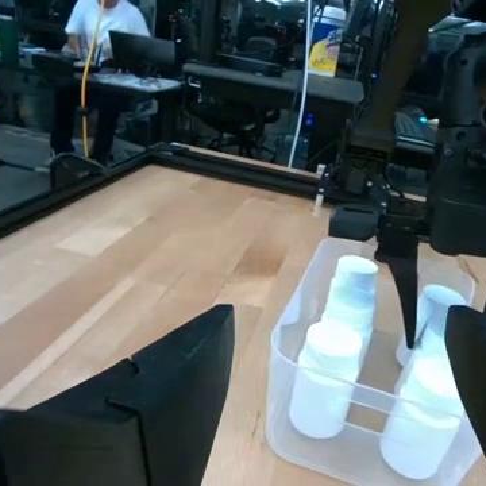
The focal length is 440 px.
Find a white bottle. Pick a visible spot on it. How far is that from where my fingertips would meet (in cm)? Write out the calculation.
Where the fingertips would meet: at (330, 323), depth ≈ 11.0 cm
White bottle: at (423, 425), depth ≈ 24.2 cm
Forward = object depth - fingertip depth = 24.2 - 11.0 = 13.2 cm
Right of the fingertips ≈ 6.4 cm
Down from the fingertips ≈ 8.0 cm
Distance = √(forward² + right² + down²) = √(13.2² + 6.4² + 8.0²) = 16.7 cm
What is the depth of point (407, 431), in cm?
24.6
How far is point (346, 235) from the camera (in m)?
0.297
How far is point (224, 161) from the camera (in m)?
0.830
